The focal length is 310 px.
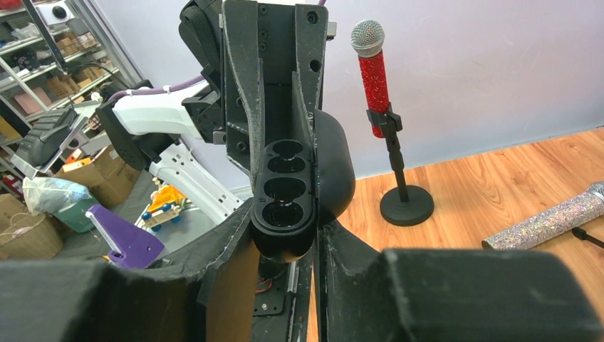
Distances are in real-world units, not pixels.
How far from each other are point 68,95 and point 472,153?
4213mm

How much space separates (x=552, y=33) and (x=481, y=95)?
0.523ft

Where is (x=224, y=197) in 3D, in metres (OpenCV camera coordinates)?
(-0.134, 0.050, 0.549)

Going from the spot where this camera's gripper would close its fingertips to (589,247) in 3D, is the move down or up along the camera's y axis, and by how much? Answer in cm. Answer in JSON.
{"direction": "down", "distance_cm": 10.2}

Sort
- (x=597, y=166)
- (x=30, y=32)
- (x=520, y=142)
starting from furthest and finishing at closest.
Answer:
(x=30, y=32) > (x=520, y=142) > (x=597, y=166)

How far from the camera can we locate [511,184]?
60.3 cm

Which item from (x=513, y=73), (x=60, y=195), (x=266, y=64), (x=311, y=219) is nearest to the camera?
(x=311, y=219)

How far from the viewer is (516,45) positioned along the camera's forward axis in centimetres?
61.2

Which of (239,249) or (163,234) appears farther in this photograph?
(163,234)

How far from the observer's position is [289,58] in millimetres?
204

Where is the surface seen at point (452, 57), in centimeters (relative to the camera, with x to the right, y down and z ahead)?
(32.4, -23.5, 63.9)

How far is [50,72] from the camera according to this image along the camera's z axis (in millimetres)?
3330

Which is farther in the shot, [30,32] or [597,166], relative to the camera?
[30,32]

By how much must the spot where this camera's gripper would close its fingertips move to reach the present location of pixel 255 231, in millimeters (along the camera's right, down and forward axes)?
(-9, 3, -47)

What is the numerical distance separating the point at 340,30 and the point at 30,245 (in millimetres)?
3070

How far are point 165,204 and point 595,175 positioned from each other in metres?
1.005

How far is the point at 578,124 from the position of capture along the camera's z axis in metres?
0.694

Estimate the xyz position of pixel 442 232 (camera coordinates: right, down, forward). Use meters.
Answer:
(0.272, 0.120, 0.575)

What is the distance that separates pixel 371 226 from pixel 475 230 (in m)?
0.192

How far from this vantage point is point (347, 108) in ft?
2.400

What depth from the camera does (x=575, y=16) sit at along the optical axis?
0.572 metres

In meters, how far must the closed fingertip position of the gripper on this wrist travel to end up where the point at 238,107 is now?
0.085

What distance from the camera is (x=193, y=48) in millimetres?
304

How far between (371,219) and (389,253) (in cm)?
65.0

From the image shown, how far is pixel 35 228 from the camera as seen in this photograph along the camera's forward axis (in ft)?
8.216

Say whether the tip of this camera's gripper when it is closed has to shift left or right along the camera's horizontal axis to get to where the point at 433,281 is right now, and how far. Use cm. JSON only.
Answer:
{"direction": "right", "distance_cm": 2.0}

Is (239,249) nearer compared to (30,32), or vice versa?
(239,249)
